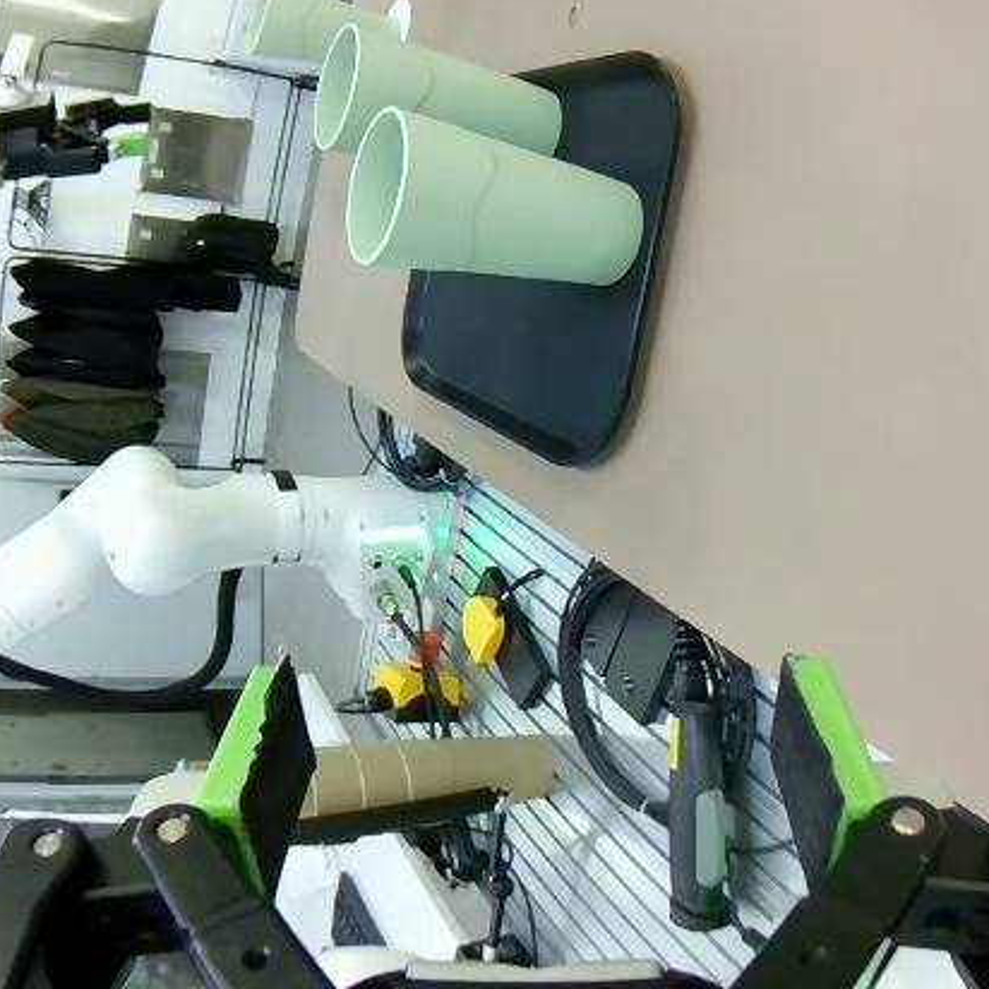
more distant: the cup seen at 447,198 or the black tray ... the black tray
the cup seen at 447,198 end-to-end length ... 6.8 inches
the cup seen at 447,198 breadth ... 2.9 inches
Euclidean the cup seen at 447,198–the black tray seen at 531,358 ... 7.7 inches
